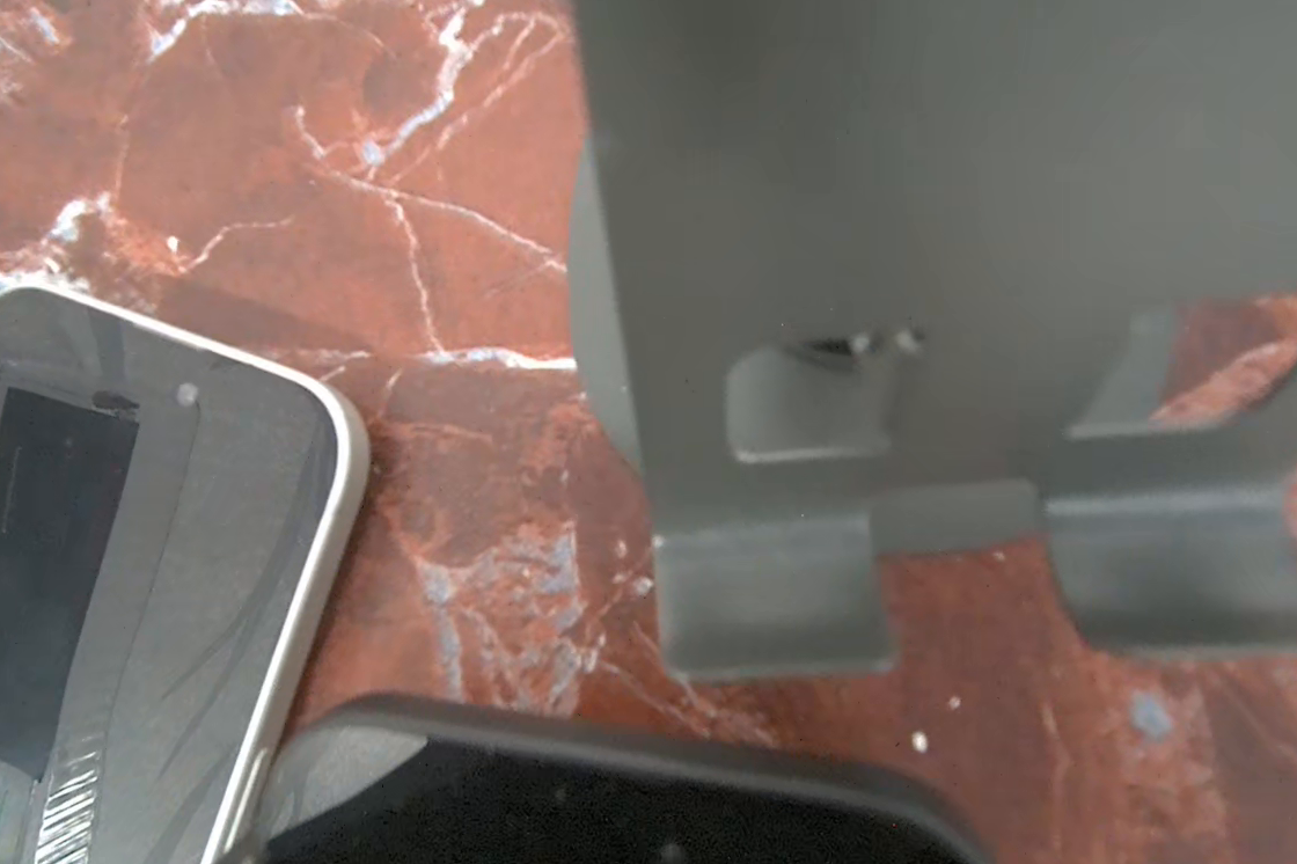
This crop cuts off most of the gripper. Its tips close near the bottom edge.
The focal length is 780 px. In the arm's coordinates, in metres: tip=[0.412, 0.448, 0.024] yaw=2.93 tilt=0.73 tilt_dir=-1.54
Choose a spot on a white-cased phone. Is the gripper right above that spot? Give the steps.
White-cased phone: at (75, 620)
Where the gripper would land: (589, 827)
Gap right in the image: about -0.073 m
Gap up in the image: about 0.026 m
Image right, in the arm's axes = (cos(yaw), sin(yaw)) = (cos(2.93), sin(2.93)) = (-0.978, 0.210)
Image up, in the arm's axes = (-sin(yaw), cos(yaw)) = (-0.210, -0.978)
Move = gap right * image right + gap up * image up = -0.073 * (-0.978, 0.210) + 0.026 * (-0.210, -0.978) = (0.066, -0.041) m
New position = tip + move = (0.412, 0.448) + (0.066, -0.041) = (0.478, 0.407) m
Length of the move = sqrt(0.066^2 + (-0.041)^2) = 0.078 m
Lined up (within 0.02 m)? 0.078 >= 0.02, so no
